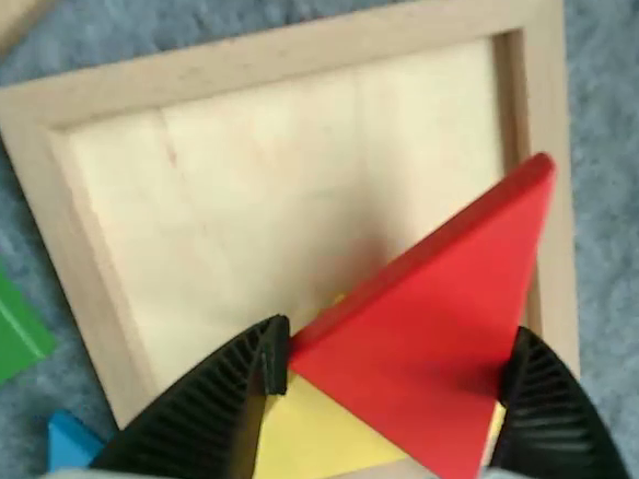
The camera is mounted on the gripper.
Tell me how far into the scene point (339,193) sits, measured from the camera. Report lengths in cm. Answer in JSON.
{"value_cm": 11.8}
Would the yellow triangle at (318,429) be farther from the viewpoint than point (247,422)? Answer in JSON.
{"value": true}
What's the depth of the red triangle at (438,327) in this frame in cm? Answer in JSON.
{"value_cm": 10.1}
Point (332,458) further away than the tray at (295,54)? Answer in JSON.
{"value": true}
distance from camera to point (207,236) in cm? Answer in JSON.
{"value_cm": 11.9}
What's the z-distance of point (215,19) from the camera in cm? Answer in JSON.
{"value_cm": 10.7}
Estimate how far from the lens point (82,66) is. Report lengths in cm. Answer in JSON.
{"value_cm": 10.8}
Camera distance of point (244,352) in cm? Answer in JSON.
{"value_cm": 10.4}
